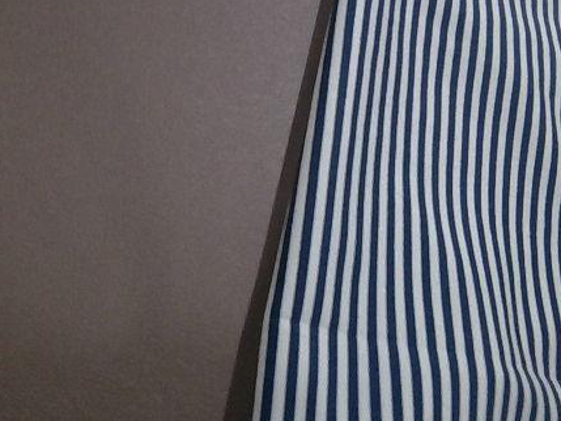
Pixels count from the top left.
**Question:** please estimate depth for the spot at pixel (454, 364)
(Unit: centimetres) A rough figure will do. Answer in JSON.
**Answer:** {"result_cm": 19}

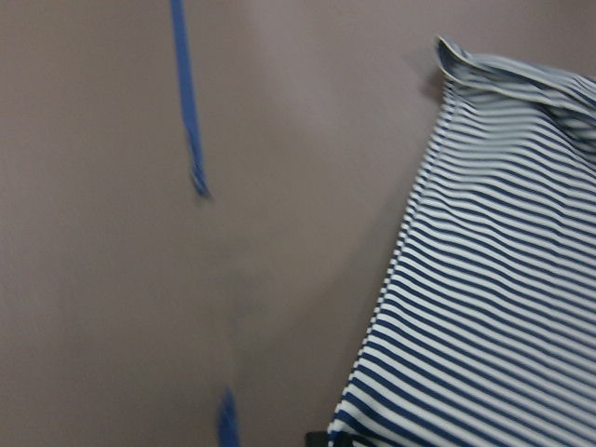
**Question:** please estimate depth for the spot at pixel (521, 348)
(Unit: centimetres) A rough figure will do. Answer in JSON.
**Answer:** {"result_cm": 23}

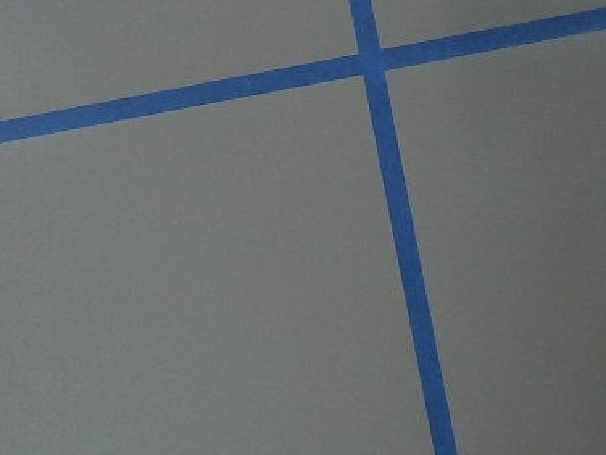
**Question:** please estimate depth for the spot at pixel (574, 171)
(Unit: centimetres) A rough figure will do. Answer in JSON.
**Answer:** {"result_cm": 35}

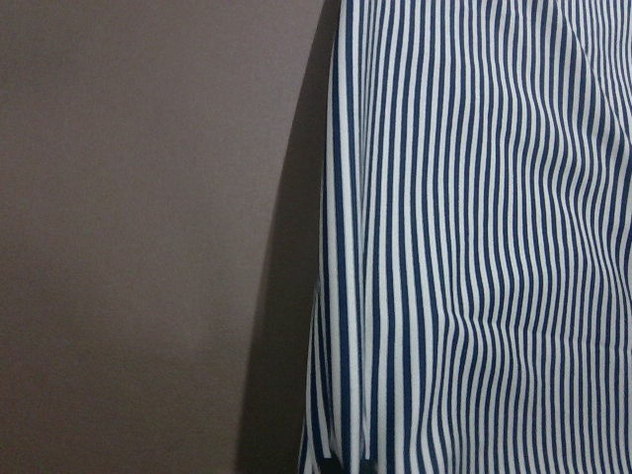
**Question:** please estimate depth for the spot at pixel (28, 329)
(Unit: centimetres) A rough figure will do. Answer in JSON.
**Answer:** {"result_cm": 15}

